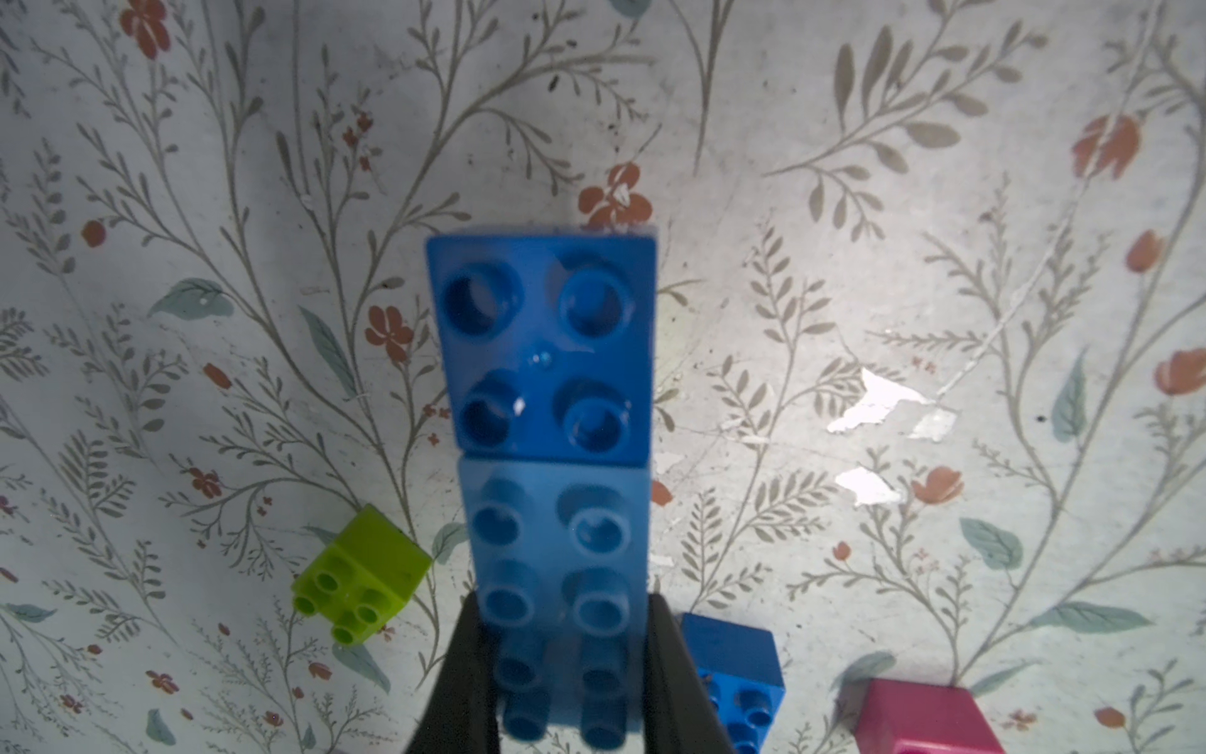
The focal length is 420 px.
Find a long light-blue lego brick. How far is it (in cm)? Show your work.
Pixel: (542, 514)
Endpoints: (478, 602), (647, 606)
Span in the image = sqrt((647 - 478)^2 + (606 - 602)^2) = 169 px
Physical span ≈ 2.9 cm
Distance from the camera = focal length * physical span / span in the image = 420 * 2.9 / 169 = 7.2 cm
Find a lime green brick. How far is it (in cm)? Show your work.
Pixel: (362, 579)
Endpoints: (325, 548), (396, 614)
Span in the image = sqrt((396 - 325)^2 + (614 - 548)^2) = 97 px
Physical span ≈ 3.1 cm
Distance from the camera = focal length * physical span / span in the image = 420 * 3.1 / 97 = 13.4 cm
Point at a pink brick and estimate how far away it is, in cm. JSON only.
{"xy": [914, 718], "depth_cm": 13.8}
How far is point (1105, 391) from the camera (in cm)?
10.6
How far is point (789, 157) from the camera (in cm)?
9.8
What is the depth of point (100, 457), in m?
0.165
